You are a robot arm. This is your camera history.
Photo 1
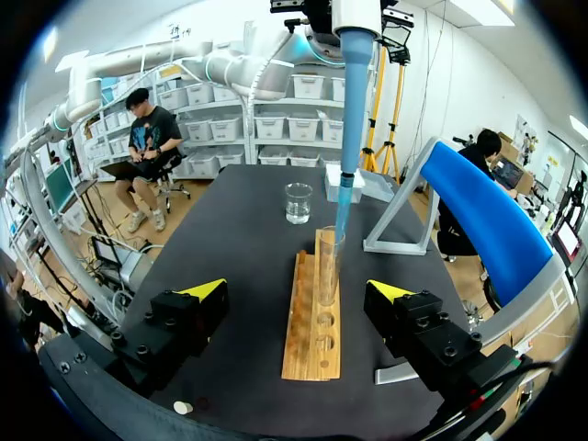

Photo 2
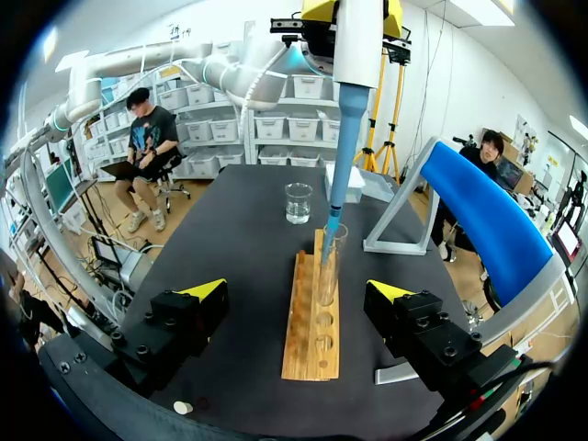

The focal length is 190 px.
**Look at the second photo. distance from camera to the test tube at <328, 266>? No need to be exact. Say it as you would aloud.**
Eighteen centimetres.

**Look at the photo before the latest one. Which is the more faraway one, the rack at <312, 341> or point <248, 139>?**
Point <248, 139>.

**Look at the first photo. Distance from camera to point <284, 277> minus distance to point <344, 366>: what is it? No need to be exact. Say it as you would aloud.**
Fourteen centimetres.

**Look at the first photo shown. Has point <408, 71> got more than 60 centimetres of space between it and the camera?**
Yep.

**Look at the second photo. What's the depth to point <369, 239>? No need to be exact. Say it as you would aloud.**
Forty centimetres.

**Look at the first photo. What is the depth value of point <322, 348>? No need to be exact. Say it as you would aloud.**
Eighteen centimetres.

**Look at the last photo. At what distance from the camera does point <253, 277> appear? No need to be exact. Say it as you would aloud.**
Thirty-five centimetres.

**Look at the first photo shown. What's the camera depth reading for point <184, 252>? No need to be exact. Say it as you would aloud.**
Thirty-eight centimetres.

